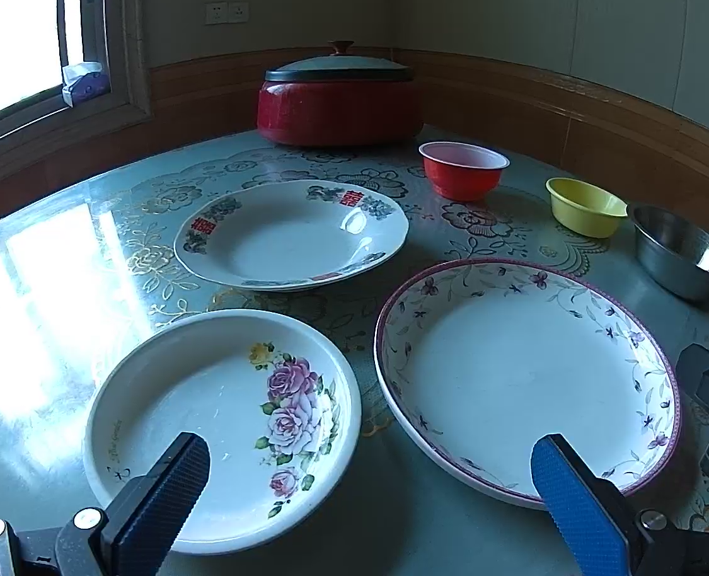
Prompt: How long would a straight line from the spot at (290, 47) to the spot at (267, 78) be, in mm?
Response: Around 898 mm

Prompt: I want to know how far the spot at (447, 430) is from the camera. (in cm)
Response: Around 19.6 cm

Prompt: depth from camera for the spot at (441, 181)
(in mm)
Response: Around 457 mm

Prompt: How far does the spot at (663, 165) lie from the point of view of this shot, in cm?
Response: Around 90.2 cm

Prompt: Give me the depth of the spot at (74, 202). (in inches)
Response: Around 20.7 in

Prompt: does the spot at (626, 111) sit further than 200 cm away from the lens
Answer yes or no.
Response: No

